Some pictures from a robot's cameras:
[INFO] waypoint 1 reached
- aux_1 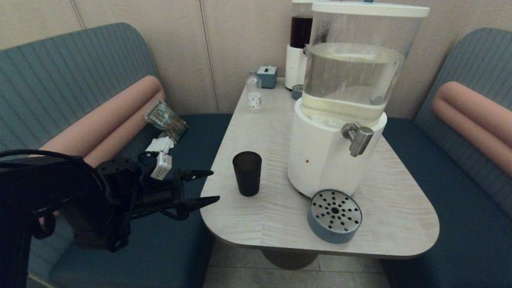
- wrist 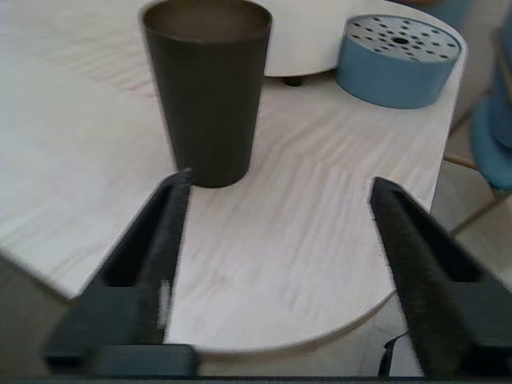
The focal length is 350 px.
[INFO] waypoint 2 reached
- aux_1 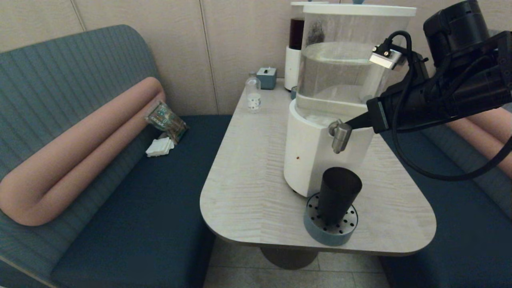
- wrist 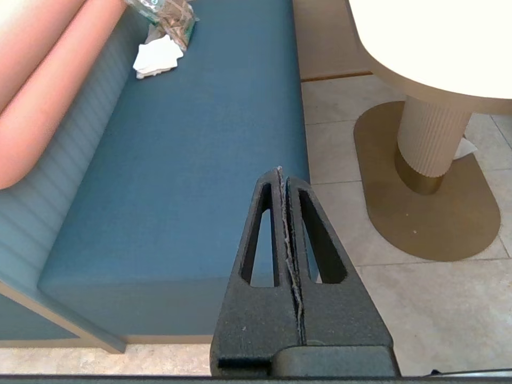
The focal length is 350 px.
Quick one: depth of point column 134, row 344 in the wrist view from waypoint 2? The z-distance from the camera to point column 134, row 344 in the wrist view from waypoint 2 is 968 millimetres.
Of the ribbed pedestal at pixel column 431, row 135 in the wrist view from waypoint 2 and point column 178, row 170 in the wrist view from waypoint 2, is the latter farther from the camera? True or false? false
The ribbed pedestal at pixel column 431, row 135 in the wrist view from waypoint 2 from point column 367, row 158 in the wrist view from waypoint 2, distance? Between the ribbed pedestal at pixel column 431, row 135 in the wrist view from waypoint 2 and point column 367, row 158 in the wrist view from waypoint 2, the distance is 309 millimetres.
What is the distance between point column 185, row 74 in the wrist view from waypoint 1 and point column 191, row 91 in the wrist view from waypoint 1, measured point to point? Point column 185, row 74 in the wrist view from waypoint 1 and point column 191, row 91 in the wrist view from waypoint 1 sit about 12 millimetres from each other.
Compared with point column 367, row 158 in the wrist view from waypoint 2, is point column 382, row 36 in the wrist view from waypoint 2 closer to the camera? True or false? true
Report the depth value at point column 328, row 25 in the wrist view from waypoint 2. As far as I can tell, point column 328, row 25 in the wrist view from waypoint 2 is 1459 millimetres from the camera.
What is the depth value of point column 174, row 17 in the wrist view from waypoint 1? The distance between the lens and point column 174, row 17 in the wrist view from waypoint 1 is 240 millimetres.
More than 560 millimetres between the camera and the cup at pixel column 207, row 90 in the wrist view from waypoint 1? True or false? false
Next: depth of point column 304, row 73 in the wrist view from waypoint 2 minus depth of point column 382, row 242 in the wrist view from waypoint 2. The camera's distance to point column 304, row 73 in the wrist view from waypoint 2 is greater than its distance to point column 382, row 242 in the wrist view from waypoint 2 by 598 millimetres.
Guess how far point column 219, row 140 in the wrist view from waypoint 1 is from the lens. Point column 219, row 140 in the wrist view from waypoint 1 has a depth from the camera of 255 millimetres.
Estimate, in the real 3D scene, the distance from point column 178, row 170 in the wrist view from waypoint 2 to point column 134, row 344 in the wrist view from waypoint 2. The distance of point column 178, row 170 in the wrist view from waypoint 2 from point column 134, row 344 in the wrist view from waypoint 2 is about 541 millimetres.
